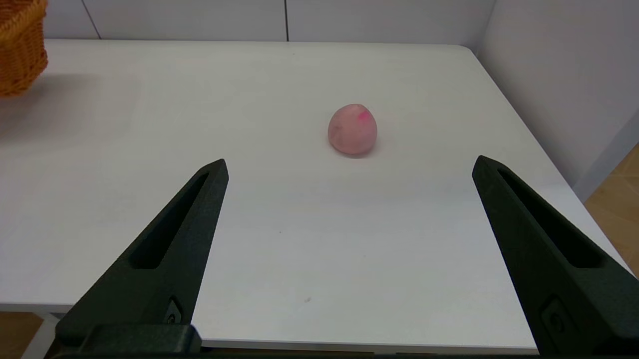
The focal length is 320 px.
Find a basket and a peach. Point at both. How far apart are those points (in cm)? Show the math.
Basket: at (20, 45), depth ≈ 42.5 cm
Peach: at (351, 128), depth ≈ 37.1 cm
Gap in the image plane ≈ 44.7 cm
Depth gap = 42.5 − 37.1 = 5.4 cm
Distance = √(gap in the image plane² + depth gap²) = √(44.7² + 5.4²) = 45.0 cm
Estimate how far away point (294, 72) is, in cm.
56.2
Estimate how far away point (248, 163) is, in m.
0.38
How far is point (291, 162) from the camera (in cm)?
38.1
